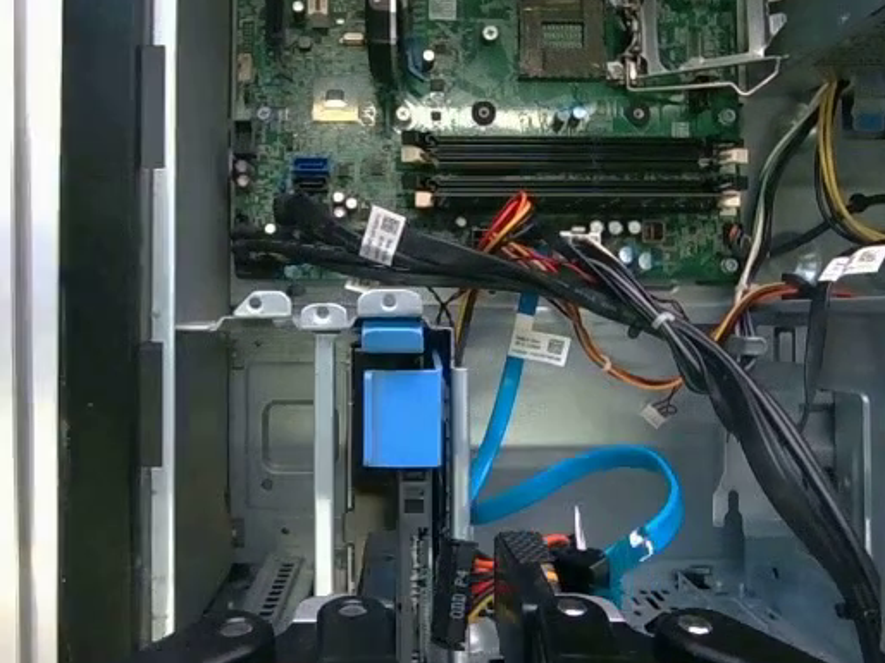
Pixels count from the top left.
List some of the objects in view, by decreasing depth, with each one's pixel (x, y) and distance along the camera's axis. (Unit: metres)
perforated metal bracket: [283, 582]; 0.298 m
perforated metal bracket: [326, 317]; 0.186 m
blue plastic latch: [402, 408]; 0.185 m
perforated metal bracket: [262, 305]; 0.184 m
perforated metal bracket: [374, 303]; 0.184 m
blue plastic latch: [377, 334]; 0.181 m

